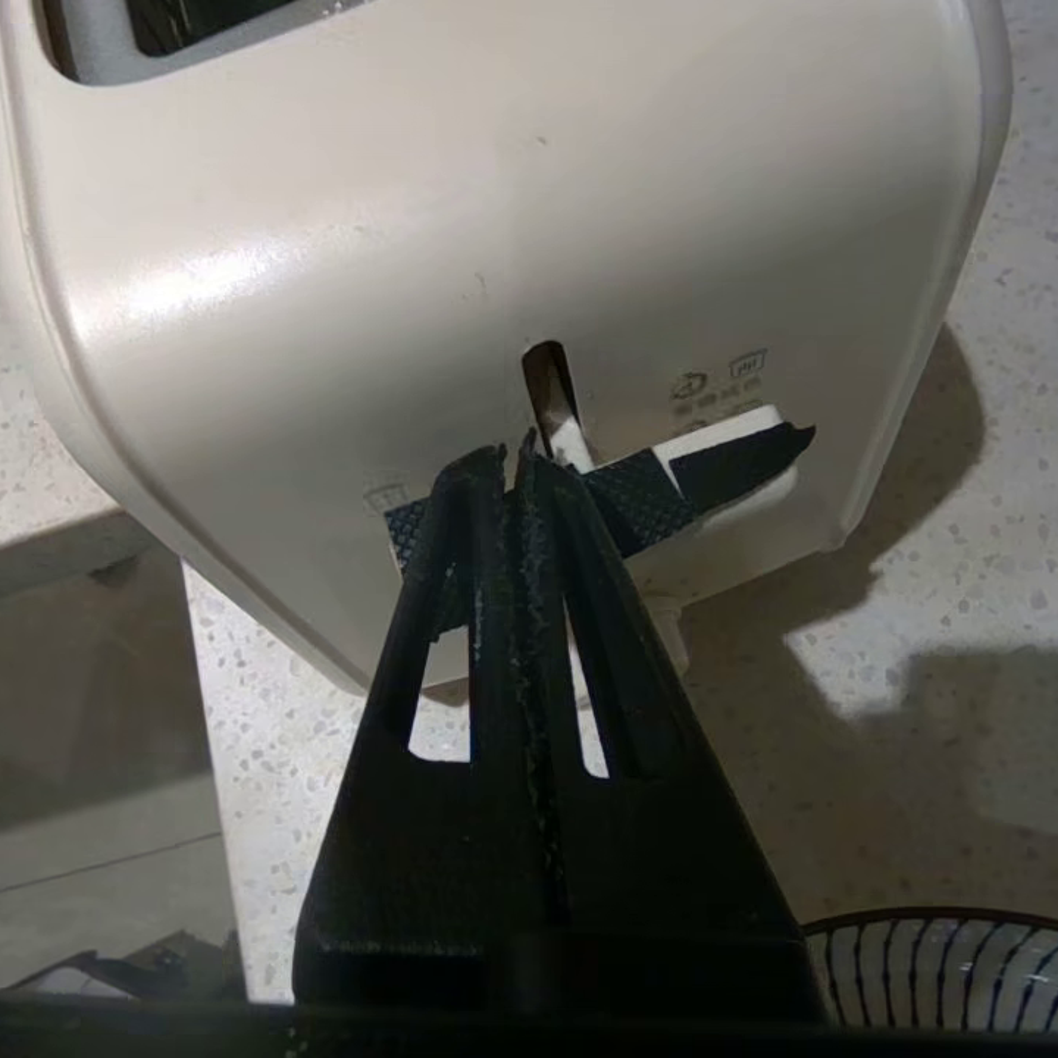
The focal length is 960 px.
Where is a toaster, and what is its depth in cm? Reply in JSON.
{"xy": [406, 232], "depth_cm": 10.8}
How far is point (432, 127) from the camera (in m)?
0.109
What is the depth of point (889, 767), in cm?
22.5
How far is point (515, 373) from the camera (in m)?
0.117
